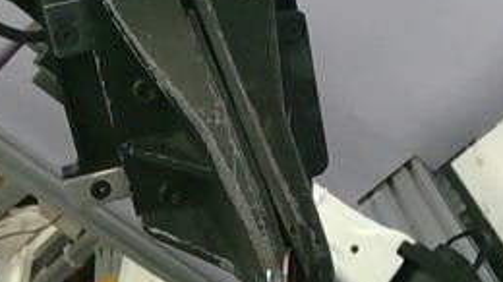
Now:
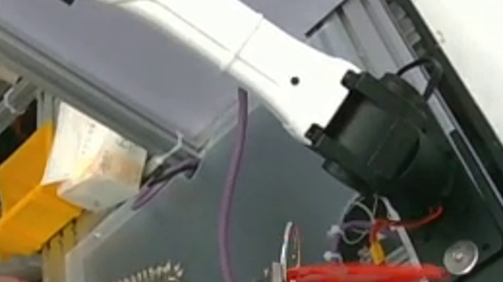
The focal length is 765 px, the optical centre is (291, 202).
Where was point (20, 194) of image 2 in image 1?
out of view
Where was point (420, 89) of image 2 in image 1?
[471, 260]
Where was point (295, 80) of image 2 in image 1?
[354, 248]
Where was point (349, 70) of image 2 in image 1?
[404, 241]
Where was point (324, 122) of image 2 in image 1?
out of view
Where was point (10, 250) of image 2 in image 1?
out of view
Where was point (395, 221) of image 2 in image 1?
out of view
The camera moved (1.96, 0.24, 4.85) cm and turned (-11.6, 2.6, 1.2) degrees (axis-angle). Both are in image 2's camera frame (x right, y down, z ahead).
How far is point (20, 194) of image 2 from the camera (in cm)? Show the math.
In image 1: out of view, so can't triangulate
Depth by eye ≈ 109.5 cm
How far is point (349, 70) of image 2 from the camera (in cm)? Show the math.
In image 1: (404, 241)
Lens distortion: small
With the camera's turn undone = (404, 241) rotated by (11.6, -2.6, -1.2) degrees = (369, 83)
Parallax in x = 369 − 349 = 20 px
Pixels from centre = 369 − 291 = 78 px
Depth = (focal length × move right − pixels from centre × move ahead) / parallax = (765 × 1.96 − 78 × 4.85) / 20 = (1499.4 − 378.3) / 20 = 1121.1 / 20 = 56.1 cm
